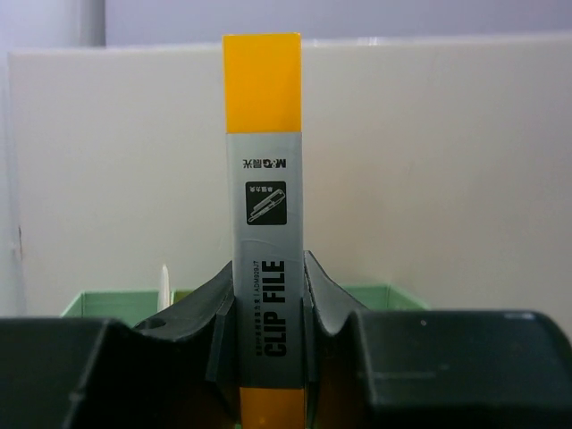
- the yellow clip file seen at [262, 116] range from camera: 4 in
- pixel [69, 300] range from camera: 20 in
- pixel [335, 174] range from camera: 16 in
